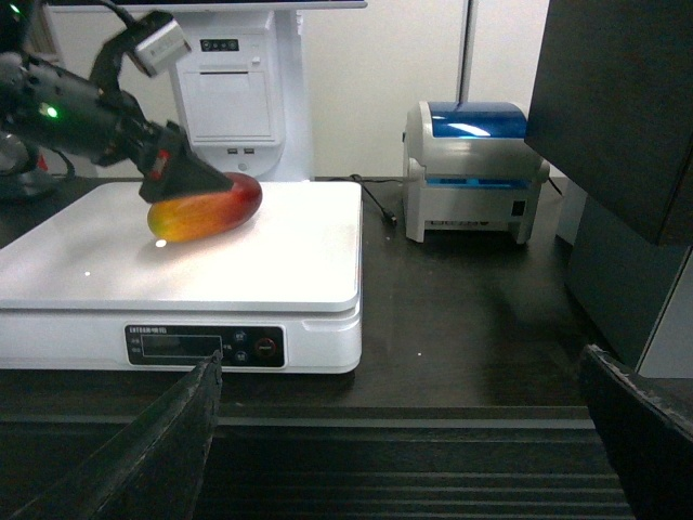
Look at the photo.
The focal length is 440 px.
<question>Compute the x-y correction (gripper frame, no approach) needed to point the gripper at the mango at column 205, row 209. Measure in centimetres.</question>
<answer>15.2 to the left, then 8.4 down</answer>
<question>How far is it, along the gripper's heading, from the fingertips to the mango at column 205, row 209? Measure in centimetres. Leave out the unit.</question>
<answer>29.7</answer>
